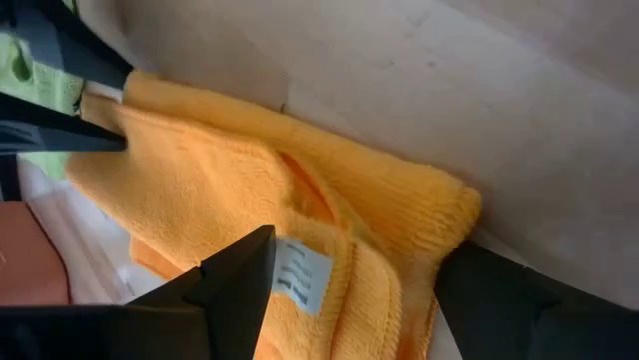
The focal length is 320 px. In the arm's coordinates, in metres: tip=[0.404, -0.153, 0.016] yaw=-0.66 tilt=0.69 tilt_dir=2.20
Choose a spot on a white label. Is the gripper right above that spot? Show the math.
White label: at (303, 266)
Going straight down, the gripper lands at: (352, 239)
Error right in the image ≈ -0.011 m
Error up in the image ≈ -0.009 m
Image right, in the arm's axes = (cos(yaw), sin(yaw)) = (cos(-0.66), sin(-0.66)) = (0.790, -0.613)
Image up, in the arm's axes = (-sin(yaw), cos(yaw)) = (0.613, 0.790)
Move = error right * image right + error up * image up = -0.011 * (0.790, -0.613) + (-0.009) * (0.613, 0.790) = (-0.014, 0.000) m
Goal = tip + move = (0.404, -0.153) + (-0.014, 0.000) = (0.390, -0.153) m
Length of the move = sqrt((-0.014)^2 + 0.000^2) = 0.014 m
Lined up (within 0.02 m)? 0.014 < 0.02, so yes
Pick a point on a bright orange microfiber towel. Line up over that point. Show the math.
Bright orange microfiber towel: at (225, 169)
Going straight down, the gripper lands at: (352, 239)
Error right in the image ≈ -0.056 m
Error up in the image ≈ 0.020 m
Image right, in the arm's axes = (cos(yaw), sin(yaw)) = (cos(-0.66), sin(-0.66)) = (0.790, -0.613)
Image up, in the arm's axes = (-sin(yaw), cos(yaw)) = (0.613, 0.790)
Move = error right * image right + error up * image up = -0.056 * (0.790, -0.613) + 0.020 * (0.613, 0.790) = (-0.032, 0.050) m
Goal = tip + move = (0.404, -0.153) + (-0.032, 0.050) = (0.372, -0.103) m
Length of the move = sqrt((-0.032)^2 + 0.050^2) = 0.059 m
Lined up before the move (within 0.02 m)? 0.059 >= 0.02, so no
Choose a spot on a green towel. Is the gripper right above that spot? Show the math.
Green towel: at (36, 83)
Going straight down, the gripper lands at: (352, 239)
Error right in the image ≈ -0.249 m
Error up in the image ≈ 0.070 m
Image right, in the arm's axes = (cos(yaw), sin(yaw)) = (cos(-0.66), sin(-0.66)) = (0.790, -0.613)
Image up, in the arm's axes = (-sin(yaw), cos(yaw)) = (0.613, 0.790)
Move = error right * image right + error up * image up = -0.249 * (0.790, -0.613) + 0.070 * (0.613, 0.790) = (-0.154, 0.208) m
Goal = tip + move = (0.404, -0.153) + (-0.154, 0.208) = (0.250, 0.055) m
Length of the move = sqrt((-0.154)^2 + 0.208^2) = 0.259 m
Lined up (within 0.02 m)? 0.259 >= 0.02, so no
